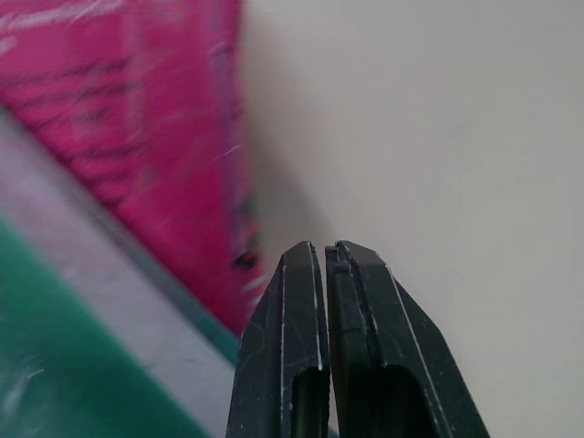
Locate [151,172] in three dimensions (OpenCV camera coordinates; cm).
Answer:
(-3.7, -1.2, 9.8)

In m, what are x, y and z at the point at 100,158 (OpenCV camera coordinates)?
(-0.052, -0.017, 0.099)

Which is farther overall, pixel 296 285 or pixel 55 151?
pixel 55 151

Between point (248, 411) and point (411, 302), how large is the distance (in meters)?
0.04

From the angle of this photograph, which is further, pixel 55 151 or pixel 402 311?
pixel 55 151

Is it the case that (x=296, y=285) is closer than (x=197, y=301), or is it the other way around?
(x=296, y=285)

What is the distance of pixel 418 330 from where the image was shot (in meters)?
0.07

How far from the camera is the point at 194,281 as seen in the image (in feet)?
0.31

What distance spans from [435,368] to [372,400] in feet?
0.04

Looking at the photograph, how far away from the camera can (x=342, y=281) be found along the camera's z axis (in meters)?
0.07

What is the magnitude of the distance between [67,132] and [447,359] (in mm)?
112

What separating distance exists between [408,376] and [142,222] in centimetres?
7.4

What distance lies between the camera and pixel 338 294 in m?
0.07

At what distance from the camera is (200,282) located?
95 millimetres

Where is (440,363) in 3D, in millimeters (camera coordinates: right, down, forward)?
(27, 26, 63)

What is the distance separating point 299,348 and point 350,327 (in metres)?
0.01

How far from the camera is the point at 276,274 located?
0.07 meters

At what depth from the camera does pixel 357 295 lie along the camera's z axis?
6.5 cm

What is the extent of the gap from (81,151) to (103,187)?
13 millimetres

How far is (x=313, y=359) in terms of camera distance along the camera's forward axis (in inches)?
2.31

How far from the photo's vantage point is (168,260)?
96 millimetres
